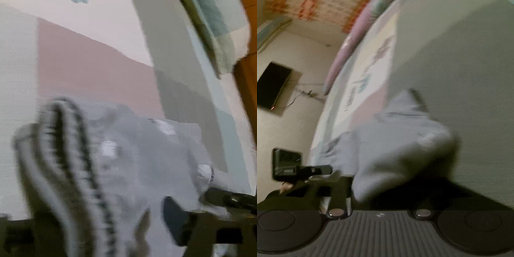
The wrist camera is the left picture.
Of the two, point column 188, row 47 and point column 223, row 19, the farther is point column 223, row 19.
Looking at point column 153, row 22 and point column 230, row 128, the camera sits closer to point column 153, row 22.
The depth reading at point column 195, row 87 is 16.6 in.
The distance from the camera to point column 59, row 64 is 6.9 in.
